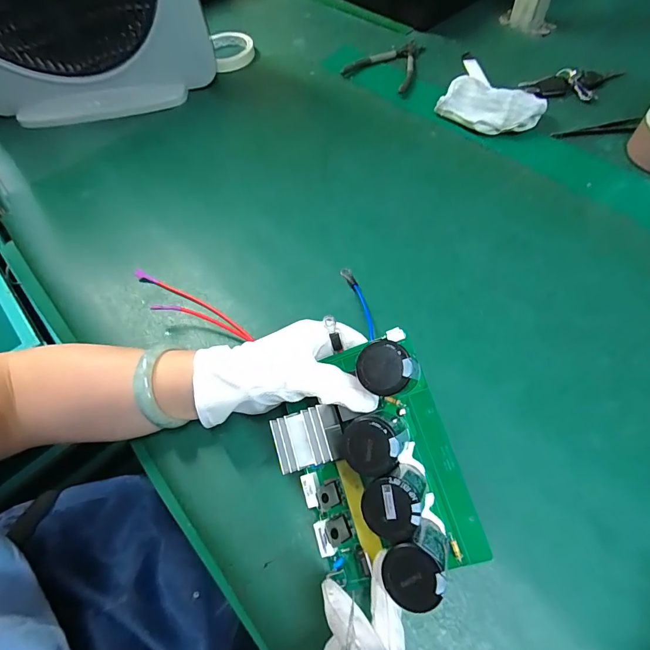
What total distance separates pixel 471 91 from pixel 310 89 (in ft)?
0.77

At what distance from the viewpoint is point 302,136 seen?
52.6 cm

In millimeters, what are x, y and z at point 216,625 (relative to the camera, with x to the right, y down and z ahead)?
(-91, 253, 324)

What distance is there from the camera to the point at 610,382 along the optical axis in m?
0.34

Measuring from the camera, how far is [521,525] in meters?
0.29

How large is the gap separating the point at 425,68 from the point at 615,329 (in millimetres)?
480

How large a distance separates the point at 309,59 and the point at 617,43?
0.50 metres

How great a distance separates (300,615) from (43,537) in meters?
0.26

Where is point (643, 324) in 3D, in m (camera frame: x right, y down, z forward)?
(0.300, -0.001, 0.363)

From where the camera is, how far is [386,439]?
0.23m

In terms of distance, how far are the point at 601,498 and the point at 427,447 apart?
0.480ft

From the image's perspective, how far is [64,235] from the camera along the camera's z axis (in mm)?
486

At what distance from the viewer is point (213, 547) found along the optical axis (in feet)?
0.95

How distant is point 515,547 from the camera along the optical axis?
0.28 metres

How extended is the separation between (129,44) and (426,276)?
0.52 m

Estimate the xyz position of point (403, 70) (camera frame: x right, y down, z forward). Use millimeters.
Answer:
(119, -386, 585)

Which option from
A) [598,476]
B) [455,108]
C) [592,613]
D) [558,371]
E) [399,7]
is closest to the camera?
[592,613]

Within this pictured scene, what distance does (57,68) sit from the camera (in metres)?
0.55

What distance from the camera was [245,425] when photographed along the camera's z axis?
13.25 inches

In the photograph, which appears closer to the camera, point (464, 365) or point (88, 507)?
point (464, 365)

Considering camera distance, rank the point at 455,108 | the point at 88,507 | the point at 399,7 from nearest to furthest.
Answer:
1. the point at 88,507
2. the point at 455,108
3. the point at 399,7

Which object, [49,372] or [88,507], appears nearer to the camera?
[49,372]

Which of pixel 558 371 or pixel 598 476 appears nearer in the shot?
pixel 598 476
